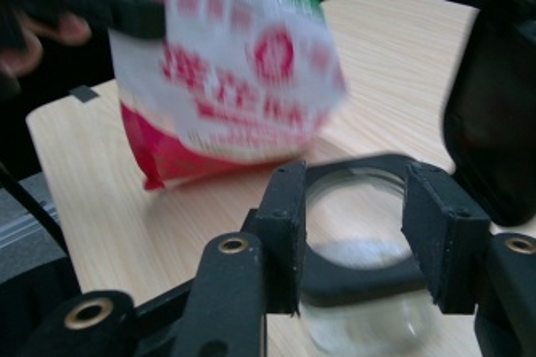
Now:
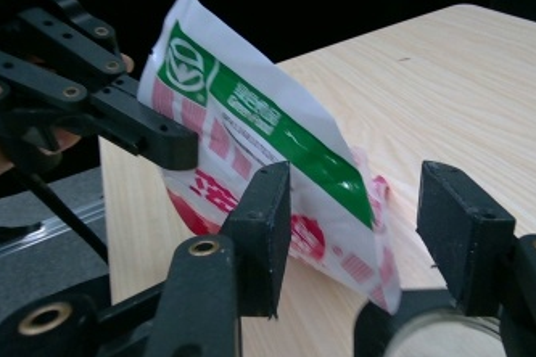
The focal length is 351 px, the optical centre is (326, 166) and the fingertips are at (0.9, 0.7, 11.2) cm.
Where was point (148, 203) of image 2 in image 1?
[92, 172]
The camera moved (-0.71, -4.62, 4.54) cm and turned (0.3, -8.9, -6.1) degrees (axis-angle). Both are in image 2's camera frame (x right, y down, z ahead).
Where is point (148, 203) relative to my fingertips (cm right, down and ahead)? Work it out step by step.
Match in image 1: (92, 172)
Lens distortion: small
Corrected for the turn = (92, 172) rotated by (-0.3, 8.9, 6.1) degrees = (164, 153)
Disparity in y = 153 - 203 = -50 px
Pixels from centre = 153 - 166 = -13 px
Depth = (focal length · move down - pixels from centre · move ahead) / disparity = (351 · (-4.62) - (-13) · 4.54) / (-50) = (-1621.62 - (-59.02)) / (-50) = -1562.6 / (-50) = 31.3 cm
Right of the camera = (x - centre x) · depth / focal length = (148 - 326) · 31.3 / 351 = -15.9 cm
Down from the camera = (y - centre y) · depth / focal length = (203 - 166) · 31.3 / 351 = 3.3 cm
Offset = (right, down, depth) - fingertips = (-15.9, 3.3, 31.3) - (0.9, 0.7, 11.2) = (-16.8, 2.6, 20.1) cm
Between the fingers? no
